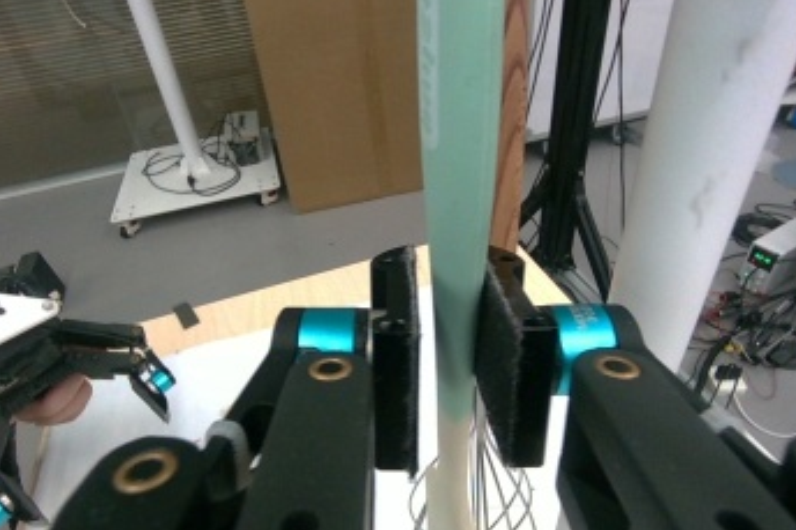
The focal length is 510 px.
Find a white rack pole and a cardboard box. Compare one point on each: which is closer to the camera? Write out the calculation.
White rack pole: at (736, 33), depth ≈ 7.3 cm
Cardboard box: at (334, 38), depth ≈ 165.3 cm
Comparison: 7.3 < 165.3
Answer: white rack pole
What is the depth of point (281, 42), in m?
1.62
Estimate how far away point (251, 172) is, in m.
2.12
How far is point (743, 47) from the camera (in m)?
0.07
